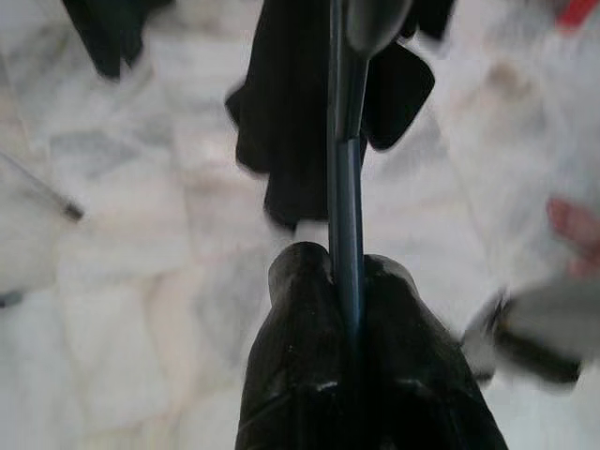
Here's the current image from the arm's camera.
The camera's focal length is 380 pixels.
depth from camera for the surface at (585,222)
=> About 80.0 centimetres
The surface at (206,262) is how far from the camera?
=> About 74.7 centimetres
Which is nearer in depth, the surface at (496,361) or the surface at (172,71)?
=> The surface at (496,361)
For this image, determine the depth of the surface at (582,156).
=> About 88.0 centimetres
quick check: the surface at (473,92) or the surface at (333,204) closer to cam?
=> The surface at (333,204)
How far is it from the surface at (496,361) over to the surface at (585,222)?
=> About 56.1 centimetres
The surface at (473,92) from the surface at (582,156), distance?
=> About 28.6 centimetres
